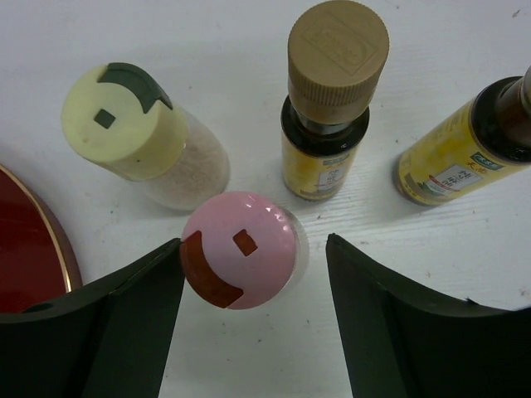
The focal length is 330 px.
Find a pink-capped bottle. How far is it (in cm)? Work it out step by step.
Pixel: (241, 249)
Endpoints: (216, 196), (268, 300)
Span in pixels = sqrt((268 - 216)**2 + (300 - 196)**2) = 116 px
True span ~ 4.6 cm
Distance from the camera = focal length * true span / span in pixels = 330 * 4.6 / 116 = 13.1 cm
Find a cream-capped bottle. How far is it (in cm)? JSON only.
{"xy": [125, 124], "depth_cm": 14.0}
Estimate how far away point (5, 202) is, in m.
0.25
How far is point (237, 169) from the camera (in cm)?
24.4
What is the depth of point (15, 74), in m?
0.28
